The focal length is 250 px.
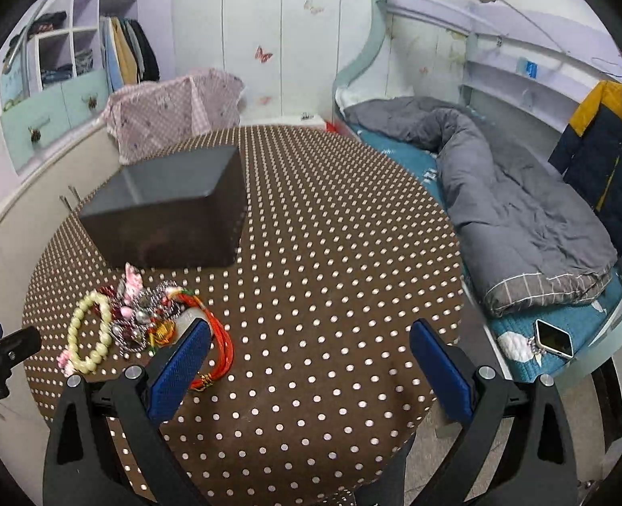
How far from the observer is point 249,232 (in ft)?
0.726

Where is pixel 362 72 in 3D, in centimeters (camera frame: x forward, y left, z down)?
(139.5, -36.9, -128.0)

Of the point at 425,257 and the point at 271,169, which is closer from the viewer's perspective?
the point at 425,257

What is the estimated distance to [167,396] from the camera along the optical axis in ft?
0.213

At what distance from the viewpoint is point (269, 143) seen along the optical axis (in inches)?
14.89

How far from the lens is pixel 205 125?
900 millimetres

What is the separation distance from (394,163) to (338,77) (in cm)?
155.4

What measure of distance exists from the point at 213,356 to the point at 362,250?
0.464 feet

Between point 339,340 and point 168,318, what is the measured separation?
0.395 ft

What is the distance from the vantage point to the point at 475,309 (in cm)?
47.9

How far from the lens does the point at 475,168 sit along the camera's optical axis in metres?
0.626

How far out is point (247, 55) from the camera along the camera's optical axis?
1233mm

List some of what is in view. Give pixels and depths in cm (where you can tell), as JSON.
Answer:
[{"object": "round table", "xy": [330, 239], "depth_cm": 21.4}, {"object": "bed", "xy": [511, 215], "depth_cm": 54.4}, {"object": "red cord bracelet", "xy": [222, 339]}]

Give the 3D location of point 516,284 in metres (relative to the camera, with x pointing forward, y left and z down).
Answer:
(0.382, -0.430, 0.067)

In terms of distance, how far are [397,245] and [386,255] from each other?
18mm

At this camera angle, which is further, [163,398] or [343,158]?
[343,158]

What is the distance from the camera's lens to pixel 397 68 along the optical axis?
4.518 feet

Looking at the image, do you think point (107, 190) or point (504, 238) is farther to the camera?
point (504, 238)
